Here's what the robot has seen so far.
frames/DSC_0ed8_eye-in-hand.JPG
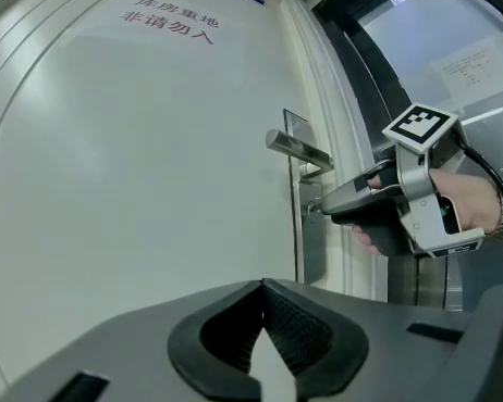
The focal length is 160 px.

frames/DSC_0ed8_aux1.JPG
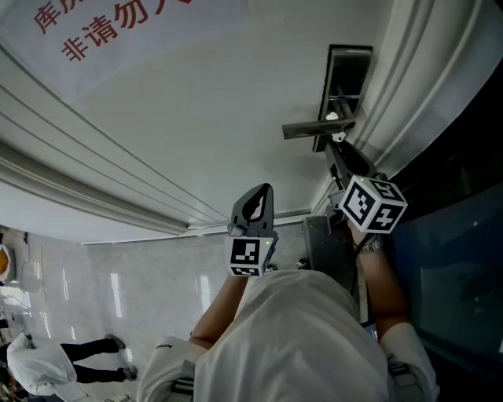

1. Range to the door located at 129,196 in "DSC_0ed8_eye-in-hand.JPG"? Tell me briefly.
Looks like 148 millimetres.
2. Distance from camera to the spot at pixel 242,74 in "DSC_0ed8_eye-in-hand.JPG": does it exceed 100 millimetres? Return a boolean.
true
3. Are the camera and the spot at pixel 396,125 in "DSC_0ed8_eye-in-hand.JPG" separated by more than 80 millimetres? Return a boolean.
true
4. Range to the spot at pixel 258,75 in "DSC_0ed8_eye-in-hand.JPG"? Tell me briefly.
About 285 millimetres from the camera.
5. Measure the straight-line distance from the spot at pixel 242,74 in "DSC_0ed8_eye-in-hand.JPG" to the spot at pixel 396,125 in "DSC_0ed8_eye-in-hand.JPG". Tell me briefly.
About 266 millimetres apart.
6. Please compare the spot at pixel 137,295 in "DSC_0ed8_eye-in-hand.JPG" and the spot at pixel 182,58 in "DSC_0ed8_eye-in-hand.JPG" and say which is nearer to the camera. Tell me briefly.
Closer: the spot at pixel 137,295 in "DSC_0ed8_eye-in-hand.JPG"
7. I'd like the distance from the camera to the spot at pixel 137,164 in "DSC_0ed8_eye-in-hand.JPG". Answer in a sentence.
It's 157 millimetres away.
